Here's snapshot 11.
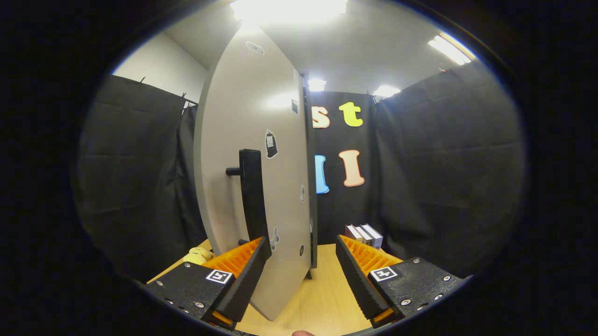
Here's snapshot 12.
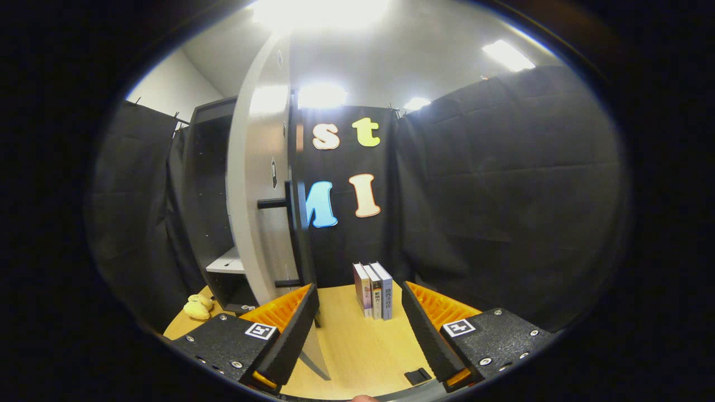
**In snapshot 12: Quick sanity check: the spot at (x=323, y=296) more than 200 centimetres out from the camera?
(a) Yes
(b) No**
(b)

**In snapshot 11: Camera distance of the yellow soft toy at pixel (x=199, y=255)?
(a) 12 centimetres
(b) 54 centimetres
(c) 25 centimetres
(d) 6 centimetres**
(b)

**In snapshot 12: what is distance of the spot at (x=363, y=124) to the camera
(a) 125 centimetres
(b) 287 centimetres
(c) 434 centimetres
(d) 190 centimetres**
(a)

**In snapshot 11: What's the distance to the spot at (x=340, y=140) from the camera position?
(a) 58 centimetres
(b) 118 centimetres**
(b)

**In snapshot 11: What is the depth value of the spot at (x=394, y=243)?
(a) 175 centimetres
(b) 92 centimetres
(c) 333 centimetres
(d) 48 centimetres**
(b)

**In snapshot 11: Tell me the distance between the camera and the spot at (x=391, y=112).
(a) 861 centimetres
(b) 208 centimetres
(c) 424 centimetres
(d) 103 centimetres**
(d)

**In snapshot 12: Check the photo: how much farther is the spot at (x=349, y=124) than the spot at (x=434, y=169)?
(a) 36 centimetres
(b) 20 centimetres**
(b)

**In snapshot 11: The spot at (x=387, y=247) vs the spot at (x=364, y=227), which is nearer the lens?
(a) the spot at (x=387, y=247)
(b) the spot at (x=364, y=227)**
(b)

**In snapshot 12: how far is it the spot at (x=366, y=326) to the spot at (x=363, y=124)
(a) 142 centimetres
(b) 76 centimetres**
(a)

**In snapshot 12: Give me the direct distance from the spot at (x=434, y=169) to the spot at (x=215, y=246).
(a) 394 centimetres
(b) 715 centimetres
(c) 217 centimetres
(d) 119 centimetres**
(d)

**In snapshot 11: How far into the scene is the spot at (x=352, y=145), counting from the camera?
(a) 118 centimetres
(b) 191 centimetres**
(a)

